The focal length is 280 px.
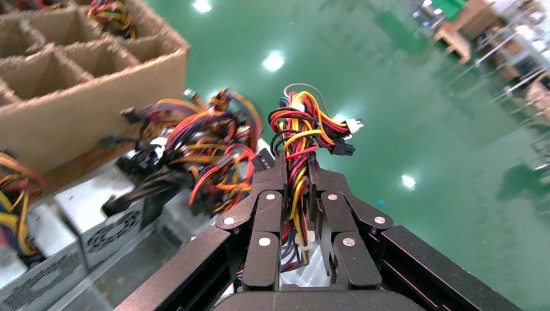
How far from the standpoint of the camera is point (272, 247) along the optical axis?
8.7cm

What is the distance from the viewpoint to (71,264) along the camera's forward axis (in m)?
0.356

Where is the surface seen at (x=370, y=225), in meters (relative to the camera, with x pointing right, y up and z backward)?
(0.033, -0.023, -0.099)

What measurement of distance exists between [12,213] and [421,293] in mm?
360

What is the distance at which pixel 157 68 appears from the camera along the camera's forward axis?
1.575ft

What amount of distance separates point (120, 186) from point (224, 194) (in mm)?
141

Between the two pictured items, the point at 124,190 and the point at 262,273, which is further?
the point at 124,190

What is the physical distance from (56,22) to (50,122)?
0.720 feet

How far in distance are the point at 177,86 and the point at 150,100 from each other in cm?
6.4

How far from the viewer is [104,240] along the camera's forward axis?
0.382m

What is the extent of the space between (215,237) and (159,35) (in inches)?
21.51

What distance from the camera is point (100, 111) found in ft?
1.425

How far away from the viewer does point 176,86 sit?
552 millimetres

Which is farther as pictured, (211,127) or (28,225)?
(211,127)

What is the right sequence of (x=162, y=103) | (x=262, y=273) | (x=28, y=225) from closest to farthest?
(x=262, y=273) < (x=28, y=225) < (x=162, y=103)

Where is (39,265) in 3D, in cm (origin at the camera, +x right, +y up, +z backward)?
(-25.8, -11.7, -30.5)

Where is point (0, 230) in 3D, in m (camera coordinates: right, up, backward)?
(-0.270, -0.071, -0.275)

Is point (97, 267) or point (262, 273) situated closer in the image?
point (262, 273)

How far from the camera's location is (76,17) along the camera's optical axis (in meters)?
0.496

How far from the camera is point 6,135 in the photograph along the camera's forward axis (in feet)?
1.118

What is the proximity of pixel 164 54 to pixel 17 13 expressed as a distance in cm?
21.3

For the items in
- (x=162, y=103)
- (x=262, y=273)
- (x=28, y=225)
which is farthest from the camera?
(x=162, y=103)

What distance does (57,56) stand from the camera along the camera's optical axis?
42.1 centimetres
